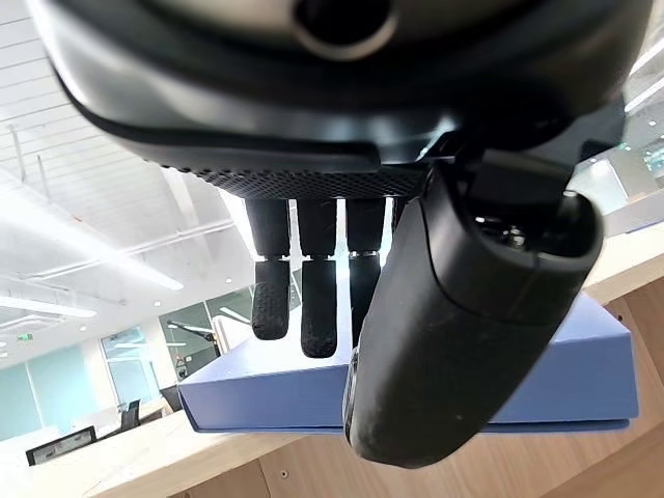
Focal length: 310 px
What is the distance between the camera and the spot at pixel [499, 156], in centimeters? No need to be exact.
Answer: 5 cm
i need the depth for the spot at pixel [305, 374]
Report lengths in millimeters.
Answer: 176 mm
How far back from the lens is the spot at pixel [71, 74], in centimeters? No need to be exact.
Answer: 5 cm
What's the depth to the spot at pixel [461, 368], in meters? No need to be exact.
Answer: 0.07 m
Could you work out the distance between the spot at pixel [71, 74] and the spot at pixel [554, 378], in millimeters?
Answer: 176 mm
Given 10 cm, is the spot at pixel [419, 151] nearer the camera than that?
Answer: Yes
